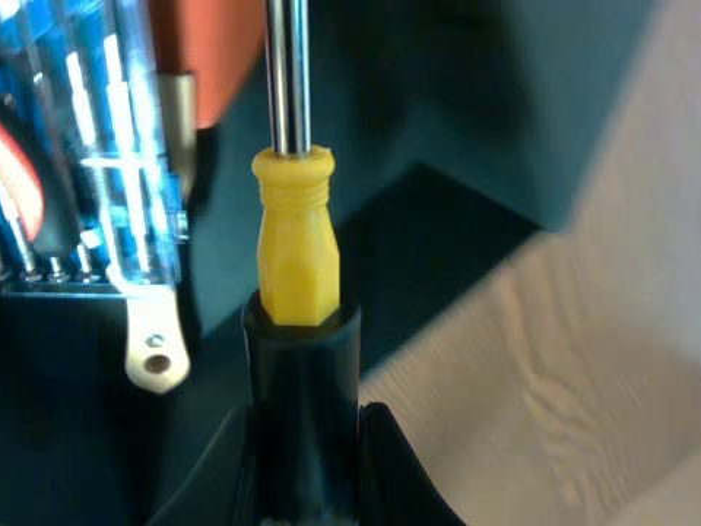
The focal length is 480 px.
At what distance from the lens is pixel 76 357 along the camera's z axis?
7.17 inches

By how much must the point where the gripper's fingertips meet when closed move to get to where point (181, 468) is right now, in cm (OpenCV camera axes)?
(-5.4, 4.1, 7.4)

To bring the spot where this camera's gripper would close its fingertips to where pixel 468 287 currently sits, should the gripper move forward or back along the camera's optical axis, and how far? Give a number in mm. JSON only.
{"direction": "forward", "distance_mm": 67}

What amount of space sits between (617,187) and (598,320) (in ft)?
0.408

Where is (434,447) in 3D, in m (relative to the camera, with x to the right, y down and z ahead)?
(0.064, 0.141, 0.367)

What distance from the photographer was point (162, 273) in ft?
0.501

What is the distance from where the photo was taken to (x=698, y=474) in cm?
72.9

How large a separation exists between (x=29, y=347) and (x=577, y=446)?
20.25 inches

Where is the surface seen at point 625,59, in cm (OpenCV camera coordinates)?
(14.3, -10.6, 25.5)

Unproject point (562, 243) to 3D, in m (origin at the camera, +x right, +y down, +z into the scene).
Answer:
(0.135, -0.013, 0.312)

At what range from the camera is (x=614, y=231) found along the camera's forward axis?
332mm

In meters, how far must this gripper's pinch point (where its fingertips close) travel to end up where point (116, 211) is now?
0.090

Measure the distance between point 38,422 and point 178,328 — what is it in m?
0.056

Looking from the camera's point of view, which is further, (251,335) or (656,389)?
(656,389)

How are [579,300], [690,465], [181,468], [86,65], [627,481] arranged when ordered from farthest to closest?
1. [690,465]
2. [627,481]
3. [579,300]
4. [181,468]
5. [86,65]

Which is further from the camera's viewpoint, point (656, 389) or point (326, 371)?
point (656, 389)

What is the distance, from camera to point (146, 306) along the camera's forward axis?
0.550 feet

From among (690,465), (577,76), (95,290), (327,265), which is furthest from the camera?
(690,465)

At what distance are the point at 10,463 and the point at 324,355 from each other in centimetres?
12.2

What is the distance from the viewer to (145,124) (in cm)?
12.7

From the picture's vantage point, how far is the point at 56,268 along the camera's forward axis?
142mm

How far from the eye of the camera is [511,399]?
1.266ft

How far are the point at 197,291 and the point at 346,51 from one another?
0.113 meters

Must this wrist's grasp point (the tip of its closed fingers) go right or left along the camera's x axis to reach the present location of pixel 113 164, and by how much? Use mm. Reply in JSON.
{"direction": "left", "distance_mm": 60}

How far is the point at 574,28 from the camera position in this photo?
0.749ft

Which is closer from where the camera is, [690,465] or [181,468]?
[181,468]
